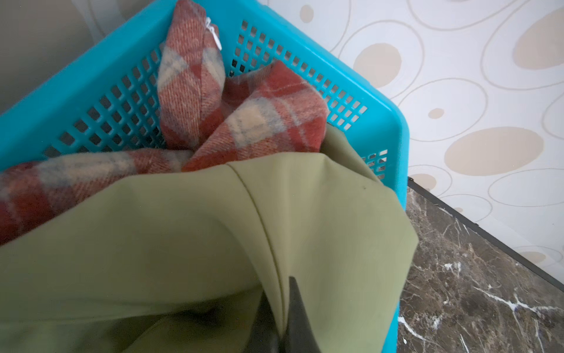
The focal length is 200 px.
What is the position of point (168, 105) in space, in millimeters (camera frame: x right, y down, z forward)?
(-80, -48, 143)

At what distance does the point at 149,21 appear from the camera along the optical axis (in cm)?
14.9

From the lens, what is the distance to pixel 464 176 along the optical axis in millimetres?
353

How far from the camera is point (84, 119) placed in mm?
127

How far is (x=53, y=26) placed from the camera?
0.401ft

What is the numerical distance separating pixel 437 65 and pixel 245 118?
0.249 meters

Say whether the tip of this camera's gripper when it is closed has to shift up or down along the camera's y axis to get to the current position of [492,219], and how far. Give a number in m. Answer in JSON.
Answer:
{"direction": "down", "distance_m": 0.031}

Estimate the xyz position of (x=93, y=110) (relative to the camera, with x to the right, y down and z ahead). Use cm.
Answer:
(-12.7, -4.2, 13.4)

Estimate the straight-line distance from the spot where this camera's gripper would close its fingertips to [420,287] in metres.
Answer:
0.310

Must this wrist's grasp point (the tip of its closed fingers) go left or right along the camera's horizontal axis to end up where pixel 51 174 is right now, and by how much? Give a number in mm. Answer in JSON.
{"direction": "left", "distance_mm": 118}

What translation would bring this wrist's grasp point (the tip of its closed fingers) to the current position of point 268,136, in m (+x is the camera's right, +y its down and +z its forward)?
(-0.008, -0.080, 0.057)

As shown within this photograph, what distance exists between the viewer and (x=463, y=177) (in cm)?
35.6

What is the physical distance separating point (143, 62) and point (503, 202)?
579 millimetres

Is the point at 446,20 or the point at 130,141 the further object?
the point at 446,20

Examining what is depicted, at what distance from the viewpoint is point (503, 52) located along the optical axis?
0.209 metres

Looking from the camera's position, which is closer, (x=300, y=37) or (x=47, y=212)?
(x=47, y=212)

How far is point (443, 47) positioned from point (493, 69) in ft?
0.203

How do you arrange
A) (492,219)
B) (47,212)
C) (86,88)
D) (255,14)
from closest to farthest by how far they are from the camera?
(47,212), (86,88), (255,14), (492,219)

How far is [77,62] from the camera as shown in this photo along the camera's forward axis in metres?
0.120

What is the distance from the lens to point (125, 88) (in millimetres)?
146

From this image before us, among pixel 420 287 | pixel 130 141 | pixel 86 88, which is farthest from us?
pixel 420 287

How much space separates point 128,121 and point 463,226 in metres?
0.540

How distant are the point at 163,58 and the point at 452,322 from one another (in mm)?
473

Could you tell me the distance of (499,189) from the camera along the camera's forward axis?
348mm

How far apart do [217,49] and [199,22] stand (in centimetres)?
2.2

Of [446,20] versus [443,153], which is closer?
[446,20]

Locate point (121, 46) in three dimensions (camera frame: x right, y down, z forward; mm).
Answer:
(-108, -83, 135)
